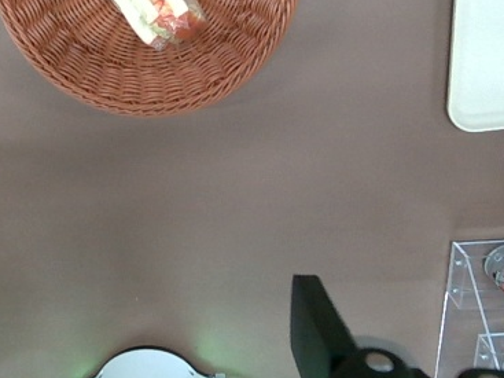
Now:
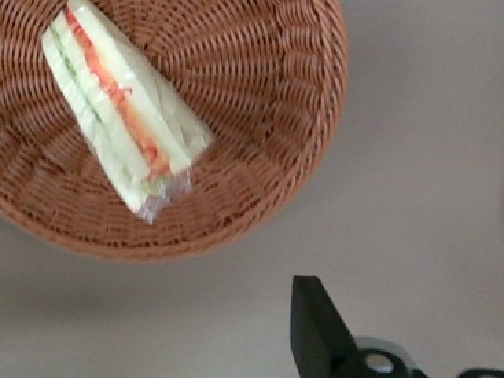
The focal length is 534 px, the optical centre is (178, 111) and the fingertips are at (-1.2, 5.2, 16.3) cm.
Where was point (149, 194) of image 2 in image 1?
[157, 34]
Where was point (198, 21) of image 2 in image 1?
out of view
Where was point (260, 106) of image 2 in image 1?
out of view
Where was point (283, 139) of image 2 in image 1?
[258, 20]
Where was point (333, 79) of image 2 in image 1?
out of view
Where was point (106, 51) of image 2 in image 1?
out of view
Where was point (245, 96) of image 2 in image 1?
out of view
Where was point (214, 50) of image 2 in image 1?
out of view
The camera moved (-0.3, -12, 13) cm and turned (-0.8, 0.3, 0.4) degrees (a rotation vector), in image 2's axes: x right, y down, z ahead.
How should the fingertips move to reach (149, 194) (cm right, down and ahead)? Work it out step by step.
Match in image 1: (157, 34)
Lens distortion: small
Without the rotation = (157, 34) rotated by (0.8, -0.3, -0.4) degrees = (154, 27)
Shift in y = 27 - 194 = -167 px
Pixels from centre = 27 - 111 = -84 px
Depth = (focal length × move down - pixels from centre × move ahead) / shift = (534 × (-12) - (-84) × 13) / (-167) = (-6408 - (-1092)) / (-167) = -5316 / (-167) = 31.8 cm
Right of the camera = (x - centre x) × depth / focal length = (149 - 178) × 31.8 / 534 = -1.7 cm
Down from the camera = (y - centre y) × depth / focal length = (194 - 111) × 31.8 / 534 = 4.9 cm
Offset = (right, down, depth) - fingertips = (-1.7, 4.9, 31.8) - (-1.2, 5.2, 16.3) = (-0.5, -0.3, 15.5) cm
Would closing now pinch that exact spot? no
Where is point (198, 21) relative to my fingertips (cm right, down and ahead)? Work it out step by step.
Match in image 1: out of view, so can't triangulate
Estimated depth ≈ 38.3 cm
Right of the camera = (x - centre x) × depth / focal length = (198 - 178) × 38.3 / 534 = 1.4 cm
Down from the camera = (y - centre y) × depth / focal length = (21 - 111) × 38.3 / 534 = -6.5 cm
Offset = (right, down, depth) - fingertips = (1.4, -6.5, 38.3) - (-1.2, 5.2, 16.3) = (2.6, -11.7, 22.0) cm
Would closing now pinch that exact spot? no
